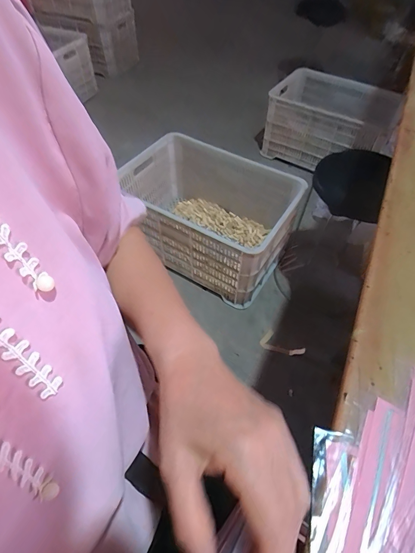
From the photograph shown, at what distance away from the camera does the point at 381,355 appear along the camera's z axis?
28.6 centimetres

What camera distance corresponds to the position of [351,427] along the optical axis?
0.247 metres

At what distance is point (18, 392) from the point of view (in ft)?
0.614

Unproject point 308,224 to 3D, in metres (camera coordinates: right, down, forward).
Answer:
(0.525, -0.271, 1.644)

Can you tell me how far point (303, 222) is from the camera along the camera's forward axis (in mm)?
1675

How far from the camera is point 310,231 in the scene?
1594 millimetres

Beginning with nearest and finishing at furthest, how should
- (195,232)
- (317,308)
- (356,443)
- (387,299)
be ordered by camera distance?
(356,443), (387,299), (195,232), (317,308)

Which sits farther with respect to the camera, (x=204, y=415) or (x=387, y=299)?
(x=387, y=299)

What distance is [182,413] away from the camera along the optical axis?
0.676 feet

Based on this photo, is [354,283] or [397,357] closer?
[397,357]

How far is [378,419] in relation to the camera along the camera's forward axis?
0.820 ft

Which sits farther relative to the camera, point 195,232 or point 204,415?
point 195,232

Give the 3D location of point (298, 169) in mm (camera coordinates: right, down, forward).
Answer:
(537, -634, 1883)

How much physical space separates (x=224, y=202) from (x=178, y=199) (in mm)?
225

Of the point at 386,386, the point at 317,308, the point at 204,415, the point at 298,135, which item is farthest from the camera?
the point at 298,135

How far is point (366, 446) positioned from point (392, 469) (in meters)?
0.020

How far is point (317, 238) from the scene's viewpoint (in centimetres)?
151.3

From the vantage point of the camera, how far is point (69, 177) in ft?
0.815

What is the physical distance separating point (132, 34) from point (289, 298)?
199.9 centimetres

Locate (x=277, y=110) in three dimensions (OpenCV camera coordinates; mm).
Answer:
(396, -945, 1808)

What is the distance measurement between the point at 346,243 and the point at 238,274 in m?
0.544

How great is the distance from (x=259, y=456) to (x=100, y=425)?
113 mm

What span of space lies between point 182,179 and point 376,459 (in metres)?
1.393
